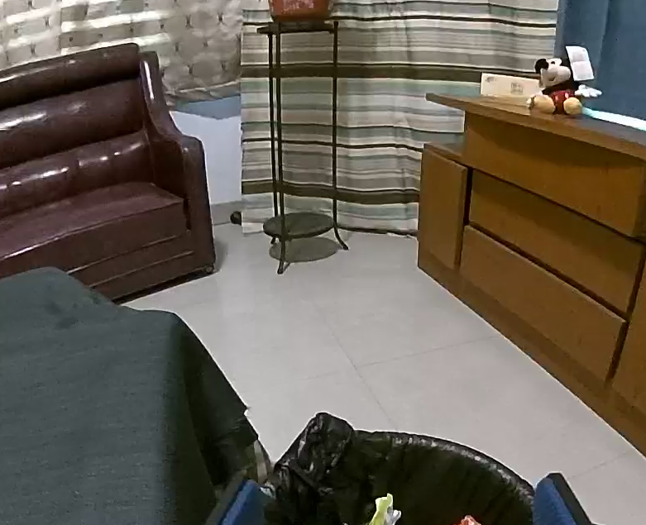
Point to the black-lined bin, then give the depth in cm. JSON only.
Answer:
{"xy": [507, 484], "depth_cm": 36.5}

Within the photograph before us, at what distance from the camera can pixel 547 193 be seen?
112.5cm

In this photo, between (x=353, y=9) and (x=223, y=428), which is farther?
(x=353, y=9)

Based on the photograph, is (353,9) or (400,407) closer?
(400,407)

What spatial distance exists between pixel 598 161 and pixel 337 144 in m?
1.29

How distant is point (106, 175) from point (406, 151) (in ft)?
4.11

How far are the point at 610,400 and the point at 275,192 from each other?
153.0 cm

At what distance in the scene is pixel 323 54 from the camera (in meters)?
1.96

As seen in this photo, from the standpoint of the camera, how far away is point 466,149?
141.6 cm

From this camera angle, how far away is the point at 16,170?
186.7cm

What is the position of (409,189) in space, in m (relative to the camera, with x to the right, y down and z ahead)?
(0.357, -0.315, 2.145)

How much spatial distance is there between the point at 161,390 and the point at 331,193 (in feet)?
6.19

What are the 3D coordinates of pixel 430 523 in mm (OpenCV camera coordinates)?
(92, 230, 402)

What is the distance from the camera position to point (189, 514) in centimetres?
27.1

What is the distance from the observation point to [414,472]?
41.3cm

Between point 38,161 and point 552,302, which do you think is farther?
point 38,161

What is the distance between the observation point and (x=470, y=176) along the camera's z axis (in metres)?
1.49

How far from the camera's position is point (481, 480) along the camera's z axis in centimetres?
38.3
